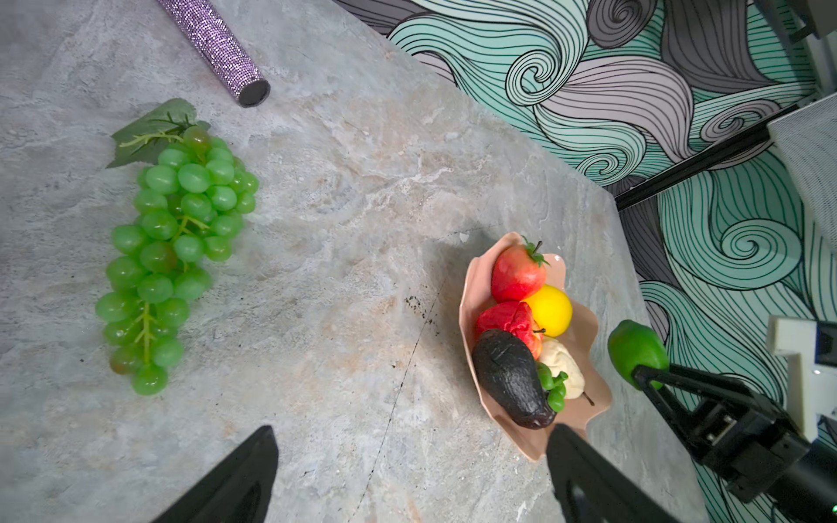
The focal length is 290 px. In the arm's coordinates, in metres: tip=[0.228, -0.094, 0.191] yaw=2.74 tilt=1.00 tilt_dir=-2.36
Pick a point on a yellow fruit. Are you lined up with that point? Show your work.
Yellow fruit: at (550, 303)
Going straight down, the gripper lands at: (293, 423)
Error right in the picture ≈ 0.277 m
Error up in the picture ≈ 0.121 m
Picture right, in the arm's axes = (cos(yaw), sin(yaw)) = (cos(2.74), sin(2.74)) = (-0.920, 0.391)
Picture up, in the arm's axes = (-sin(yaw), cos(yaw)) = (-0.391, -0.920)
Move = error right · picture right + error up · picture up = 0.277 · (-0.920, 0.391) + 0.121 · (-0.391, -0.920) = (-0.302, -0.003) m
Target = tip + move = (0.228, -0.094) + (-0.302, -0.003) = (-0.074, -0.097) m
Distance to move = √((-0.302)² + (-0.003)²) = 0.302 m
Lined up (within 0.02 m)? 0.302 ≥ 0.02, so no
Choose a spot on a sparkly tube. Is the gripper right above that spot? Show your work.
Sparkly tube: at (196, 17)
Going straight down, the gripper lands at: (293, 423)
Error right in the picture ≈ -0.144 m
Error up in the picture ≈ 0.324 m
Picture right, in the arm's axes = (cos(yaw), sin(yaw)) = (cos(2.74), sin(2.74)) = (-0.920, 0.391)
Picture up, in the arm's axes = (-sin(yaw), cos(yaw)) = (-0.391, -0.920)
Move = error right · picture right + error up · picture up = -0.144 · (-0.920, 0.391) + 0.324 · (-0.391, -0.920) = (0.006, -0.354) m
Target = tip + move = (0.228, -0.094) + (0.006, -0.354) = (0.234, -0.448) m
Distance to move = √(0.006² + (-0.354)²) = 0.354 m
Lined up (within 0.02 m)? 0.354 ≥ 0.02, so no
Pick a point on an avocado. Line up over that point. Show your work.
Avocado: at (504, 362)
Going straight down, the gripper lands at: (293, 423)
Error right in the picture ≈ 0.161 m
Error up in the picture ≈ 0.045 m
Picture right, in the arm's axes = (cos(yaw), sin(yaw)) = (cos(2.74), sin(2.74)) = (-0.920, 0.391)
Picture up, in the arm's axes = (-sin(yaw), cos(yaw)) = (-0.391, -0.920)
Move = error right · picture right + error up · picture up = 0.161 · (-0.920, 0.391) + 0.045 · (-0.391, -0.920) = (-0.166, 0.022) m
Target = tip + move = (0.228, -0.094) + (-0.166, 0.022) = (0.062, -0.072) m
Distance to move = √((-0.166)² + 0.022²) = 0.167 m
Lined up before the move (within 0.02 m)? 0.167 ≥ 0.02, so no
